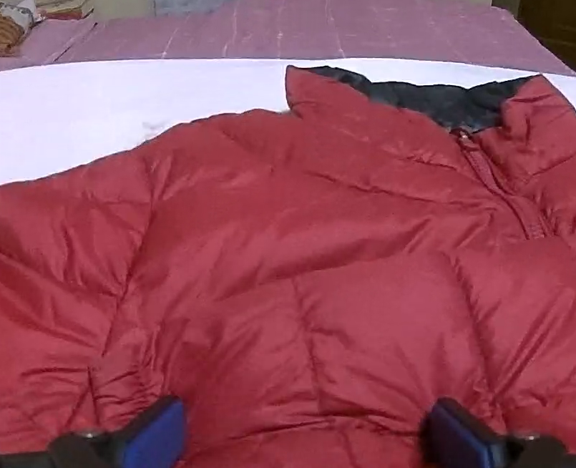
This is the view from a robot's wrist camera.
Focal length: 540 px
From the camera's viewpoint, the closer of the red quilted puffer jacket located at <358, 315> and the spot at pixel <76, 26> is the red quilted puffer jacket located at <358, 315>.
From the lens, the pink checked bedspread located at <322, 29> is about 141 cm away.
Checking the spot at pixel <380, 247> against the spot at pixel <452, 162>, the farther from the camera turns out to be the spot at pixel <452, 162>.
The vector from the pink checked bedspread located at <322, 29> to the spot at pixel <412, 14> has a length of 37 cm.
